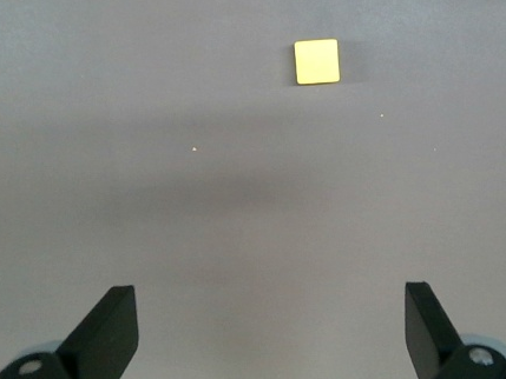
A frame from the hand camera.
- From the fingertips, how would one move along the gripper's axes to arrive at the small bright-yellow cube @ 317,66? A rough figure will do.
- 3 centimeters to the right, 9 centimeters up, 38 centimeters forward
